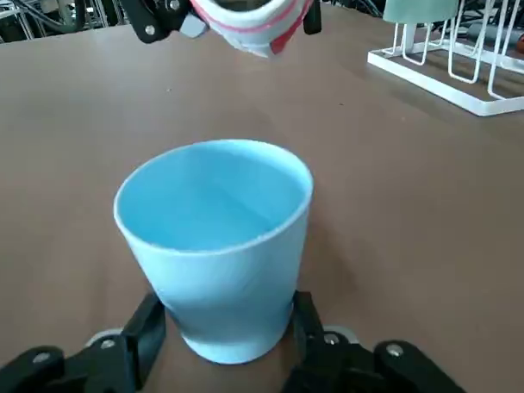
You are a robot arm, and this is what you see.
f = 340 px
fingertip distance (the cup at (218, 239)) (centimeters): 4
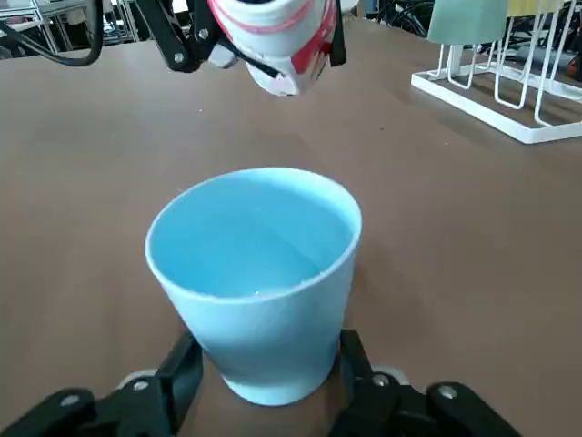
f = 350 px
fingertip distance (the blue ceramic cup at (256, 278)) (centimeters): 4
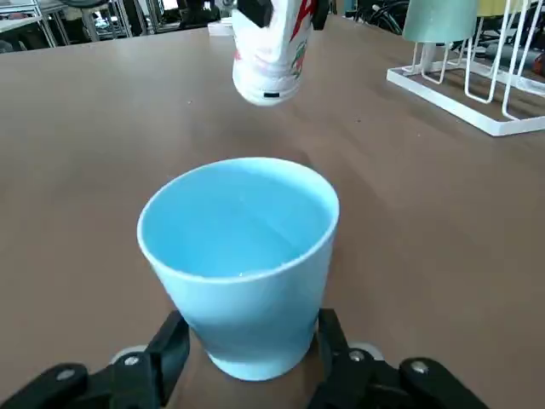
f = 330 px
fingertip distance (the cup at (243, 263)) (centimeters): 4
